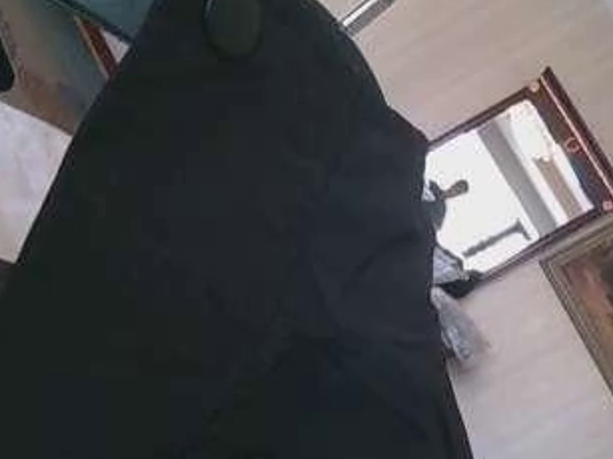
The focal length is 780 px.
* **range to point (400, 18):** 3.92 metres.
* **direct distance point (428, 116)–point (522, 38):** 0.59 metres.
* **more distant: point (522, 38) or point (16, 222):** Point (522, 38).
* **Euclidean point (464, 168)–point (516, 140):** 0.28 metres.
* **closest to lens, point (516, 140) or point (22, 140):** Point (22, 140).
